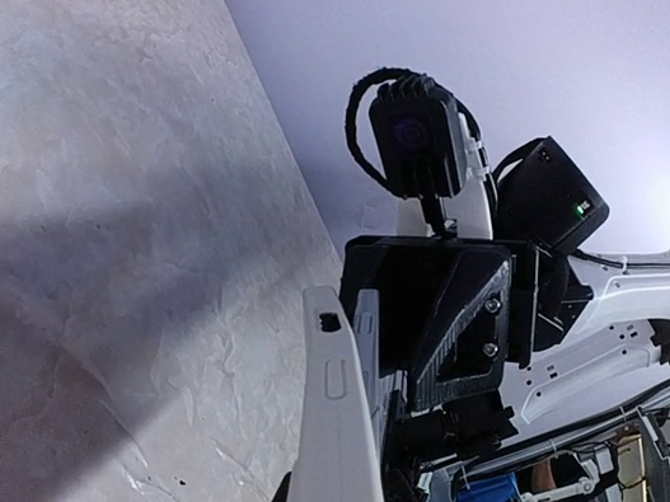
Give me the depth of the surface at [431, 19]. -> The depth is 62.3 centimeters.
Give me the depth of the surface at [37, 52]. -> The depth is 19.0 centimeters.
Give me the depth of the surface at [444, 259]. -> The depth is 20.4 centimeters.
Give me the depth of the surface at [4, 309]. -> The depth is 13.3 centimeters.
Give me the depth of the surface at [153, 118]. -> The depth is 29.0 centimeters.
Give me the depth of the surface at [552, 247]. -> The depth is 25.7 centimeters.
